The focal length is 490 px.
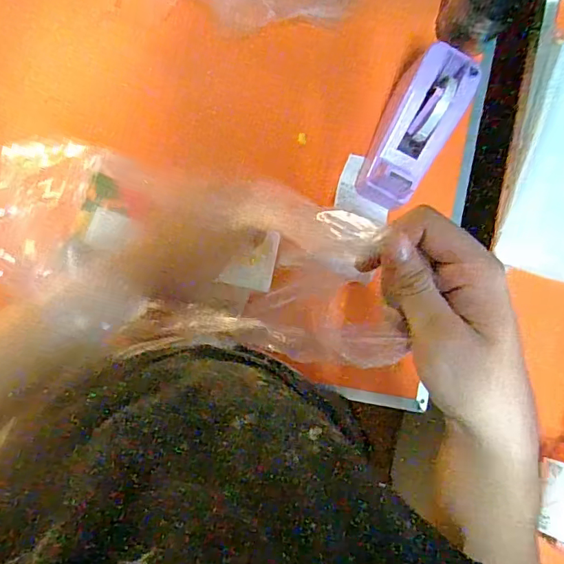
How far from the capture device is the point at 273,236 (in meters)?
0.544

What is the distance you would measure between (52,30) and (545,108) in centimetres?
61.1

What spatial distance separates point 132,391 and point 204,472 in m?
0.076

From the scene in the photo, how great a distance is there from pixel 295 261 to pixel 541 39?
42.6 centimetres

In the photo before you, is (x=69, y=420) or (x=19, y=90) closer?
(x=69, y=420)

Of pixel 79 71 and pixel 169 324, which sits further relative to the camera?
pixel 79 71

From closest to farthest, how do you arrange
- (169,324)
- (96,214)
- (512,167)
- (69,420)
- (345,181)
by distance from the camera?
1. (69,420)
2. (169,324)
3. (96,214)
4. (512,167)
5. (345,181)

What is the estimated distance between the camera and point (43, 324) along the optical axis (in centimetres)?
37.1

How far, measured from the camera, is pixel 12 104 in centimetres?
61.7

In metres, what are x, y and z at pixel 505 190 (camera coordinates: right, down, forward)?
(0.276, -0.113, 0.603)

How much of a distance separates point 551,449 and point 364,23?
60.3 cm

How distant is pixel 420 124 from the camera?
0.606 metres

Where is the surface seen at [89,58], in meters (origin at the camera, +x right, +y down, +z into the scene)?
(-0.246, -0.286, 0.625)

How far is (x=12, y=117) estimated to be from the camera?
2.036 feet

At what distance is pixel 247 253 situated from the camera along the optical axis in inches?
20.93

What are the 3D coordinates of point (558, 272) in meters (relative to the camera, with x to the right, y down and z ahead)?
(0.401, -0.013, 0.706)

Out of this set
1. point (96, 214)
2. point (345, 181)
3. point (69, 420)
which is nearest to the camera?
point (69, 420)

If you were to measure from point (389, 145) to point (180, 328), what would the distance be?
386mm

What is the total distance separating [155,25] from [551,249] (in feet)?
2.023

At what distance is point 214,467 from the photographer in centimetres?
33.9

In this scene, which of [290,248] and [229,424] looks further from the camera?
[290,248]

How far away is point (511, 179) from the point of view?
596mm

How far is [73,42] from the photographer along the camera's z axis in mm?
617
